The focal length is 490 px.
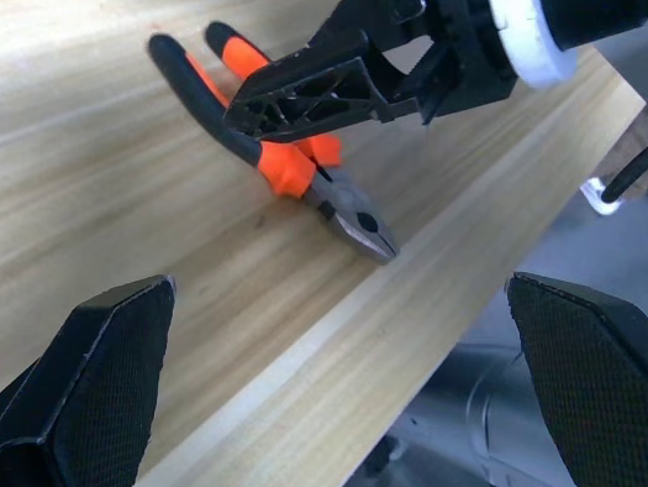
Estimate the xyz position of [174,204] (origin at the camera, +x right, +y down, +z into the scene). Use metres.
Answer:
(-0.066, -0.017, 0.213)

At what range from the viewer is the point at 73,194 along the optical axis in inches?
7.65

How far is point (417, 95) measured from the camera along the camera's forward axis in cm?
13.9

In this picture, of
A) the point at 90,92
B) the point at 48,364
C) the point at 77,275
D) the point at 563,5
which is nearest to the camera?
the point at 48,364

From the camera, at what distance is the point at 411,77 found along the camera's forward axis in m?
0.145

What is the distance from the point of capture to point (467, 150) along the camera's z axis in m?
0.323

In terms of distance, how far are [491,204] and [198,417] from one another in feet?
0.718

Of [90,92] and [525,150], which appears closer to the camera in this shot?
[90,92]

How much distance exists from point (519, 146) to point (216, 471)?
0.957ft

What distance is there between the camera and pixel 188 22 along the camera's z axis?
0.265 m

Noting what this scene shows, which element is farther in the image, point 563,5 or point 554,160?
point 554,160

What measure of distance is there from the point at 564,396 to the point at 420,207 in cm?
20.4

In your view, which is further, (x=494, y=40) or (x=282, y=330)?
(x=282, y=330)

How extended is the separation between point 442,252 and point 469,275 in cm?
2.0

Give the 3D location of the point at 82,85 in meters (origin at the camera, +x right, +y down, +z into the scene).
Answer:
(-0.112, -0.073, 0.218)

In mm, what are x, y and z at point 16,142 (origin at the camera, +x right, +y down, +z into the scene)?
(-127, -42, 193)

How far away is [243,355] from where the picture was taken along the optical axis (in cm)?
19.9

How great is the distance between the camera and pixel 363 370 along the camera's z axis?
0.221 m

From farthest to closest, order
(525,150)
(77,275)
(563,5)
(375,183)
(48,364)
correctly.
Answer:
(525,150), (375,183), (77,275), (563,5), (48,364)

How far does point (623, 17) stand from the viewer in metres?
0.128

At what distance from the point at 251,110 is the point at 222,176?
6.1 cm

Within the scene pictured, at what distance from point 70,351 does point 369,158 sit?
0.757ft

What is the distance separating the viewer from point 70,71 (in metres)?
0.220
